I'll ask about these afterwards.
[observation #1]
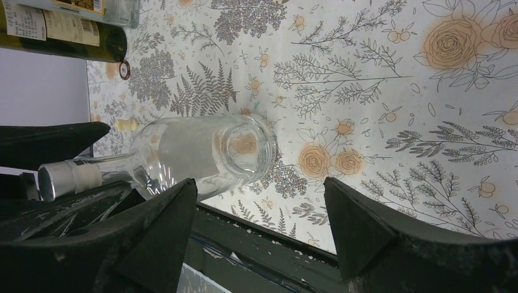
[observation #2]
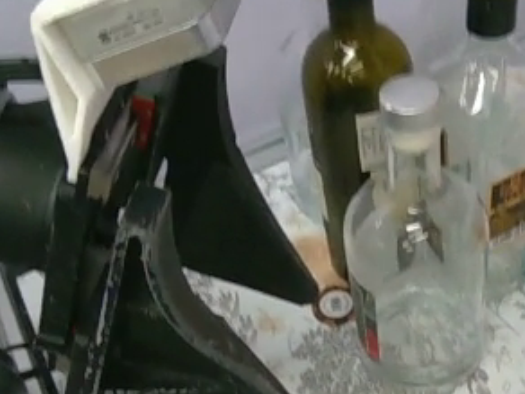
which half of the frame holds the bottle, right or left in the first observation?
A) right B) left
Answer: B)
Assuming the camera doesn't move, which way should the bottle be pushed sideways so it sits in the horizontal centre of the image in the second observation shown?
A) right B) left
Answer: B)
